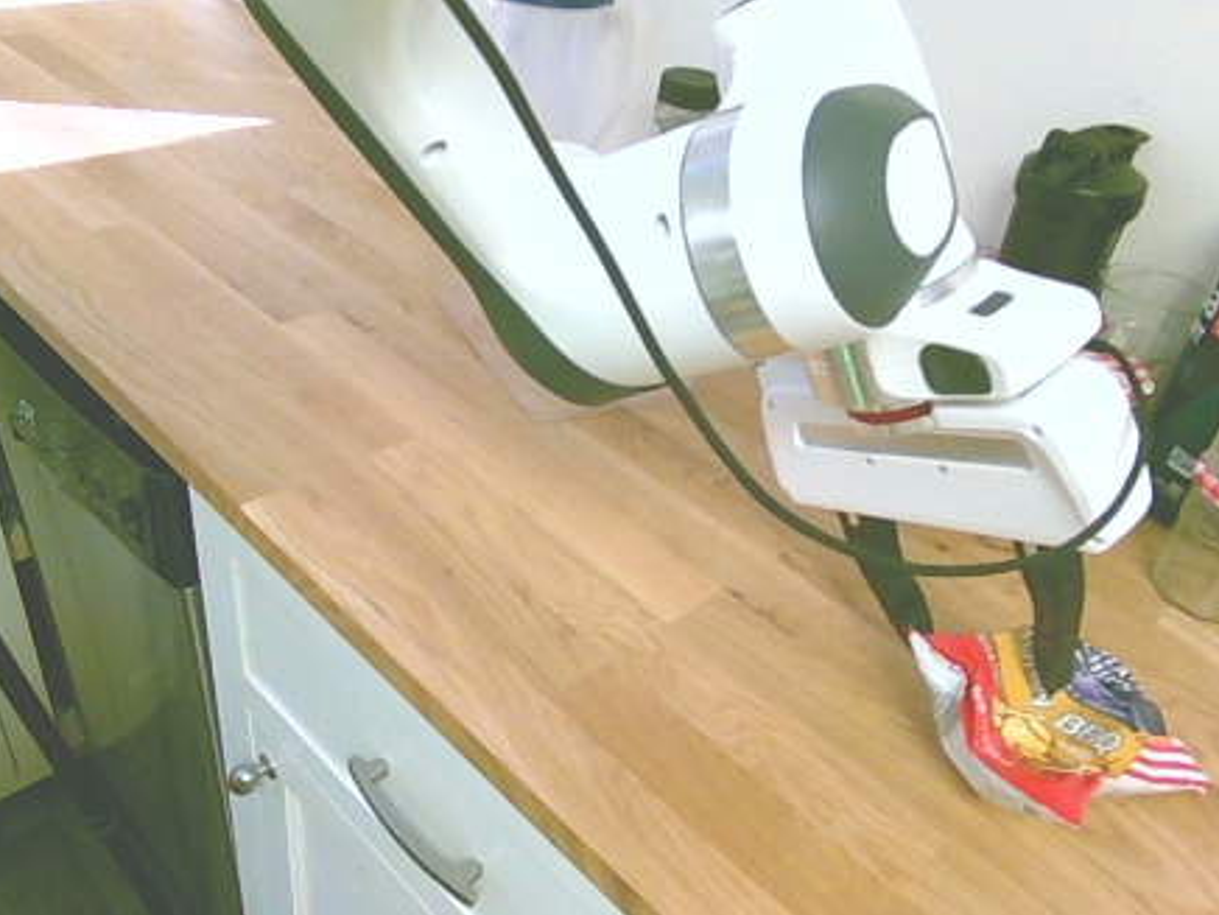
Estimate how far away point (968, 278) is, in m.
0.468
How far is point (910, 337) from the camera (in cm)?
45.8
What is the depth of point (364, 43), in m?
0.331
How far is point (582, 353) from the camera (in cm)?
43.6
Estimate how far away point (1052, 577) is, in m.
0.495
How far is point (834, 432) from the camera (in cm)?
55.7
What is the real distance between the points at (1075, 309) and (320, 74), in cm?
30.4
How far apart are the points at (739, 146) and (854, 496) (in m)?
0.238
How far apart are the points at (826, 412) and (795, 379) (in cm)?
2.7
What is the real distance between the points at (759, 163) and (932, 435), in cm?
18.6
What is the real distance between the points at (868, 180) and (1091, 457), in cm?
15.8
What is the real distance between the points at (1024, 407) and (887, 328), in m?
0.064
